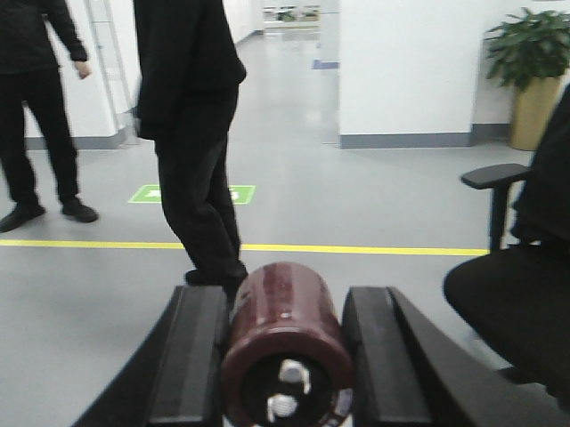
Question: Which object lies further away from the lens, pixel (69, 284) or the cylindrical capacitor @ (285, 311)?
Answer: Probably pixel (69, 284).

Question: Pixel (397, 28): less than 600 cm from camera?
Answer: Yep.

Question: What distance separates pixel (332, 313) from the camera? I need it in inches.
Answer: 4.3 in from the camera.

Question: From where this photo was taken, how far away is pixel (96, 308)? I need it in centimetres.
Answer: Around 176.4 cm.

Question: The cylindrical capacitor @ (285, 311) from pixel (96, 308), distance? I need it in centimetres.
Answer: Estimated: 187.0 cm.

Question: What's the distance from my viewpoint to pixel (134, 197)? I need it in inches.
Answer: Maybe 107.6 in.

